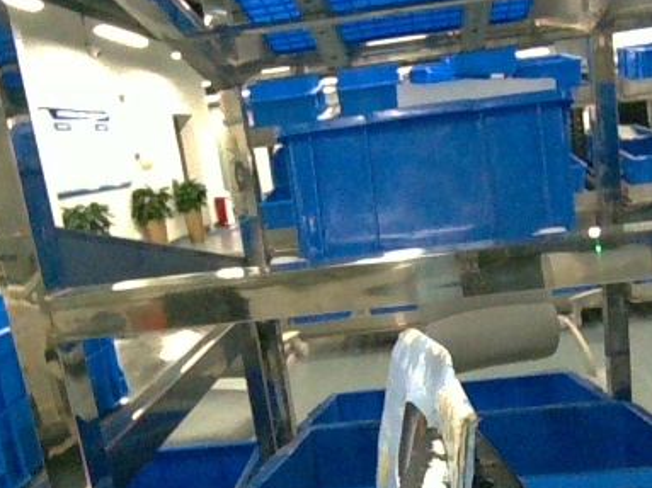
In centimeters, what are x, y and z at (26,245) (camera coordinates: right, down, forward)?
(-22.7, 0.2, 54.7)

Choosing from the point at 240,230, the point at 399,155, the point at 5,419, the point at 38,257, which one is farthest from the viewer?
the point at 240,230

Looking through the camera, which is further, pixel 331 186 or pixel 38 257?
pixel 331 186

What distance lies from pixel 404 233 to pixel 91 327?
386 millimetres

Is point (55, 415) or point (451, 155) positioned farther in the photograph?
point (451, 155)

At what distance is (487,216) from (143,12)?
508 mm

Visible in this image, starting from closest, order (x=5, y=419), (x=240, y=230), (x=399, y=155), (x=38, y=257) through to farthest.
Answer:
1. (x=38, y=257)
2. (x=5, y=419)
3. (x=399, y=155)
4. (x=240, y=230)

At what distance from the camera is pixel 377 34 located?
1124mm

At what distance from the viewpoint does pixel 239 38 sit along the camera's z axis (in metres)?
1.108

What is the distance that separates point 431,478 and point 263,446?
131.9cm

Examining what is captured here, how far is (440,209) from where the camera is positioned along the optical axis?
0.803 metres

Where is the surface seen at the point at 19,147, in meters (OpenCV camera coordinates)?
(-0.229, -0.072, 0.546)

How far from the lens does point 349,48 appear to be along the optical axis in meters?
1.151

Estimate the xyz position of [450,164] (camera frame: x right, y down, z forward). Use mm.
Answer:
(146, -93, 798)

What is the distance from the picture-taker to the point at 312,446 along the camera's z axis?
961 mm

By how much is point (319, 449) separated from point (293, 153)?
429mm

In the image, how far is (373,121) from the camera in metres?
0.795

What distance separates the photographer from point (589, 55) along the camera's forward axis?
117.4 centimetres

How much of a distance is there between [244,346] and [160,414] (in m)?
0.383

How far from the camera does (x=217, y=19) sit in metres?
1.045

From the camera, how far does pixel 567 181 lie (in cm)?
77.6

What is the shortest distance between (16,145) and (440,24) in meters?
0.718
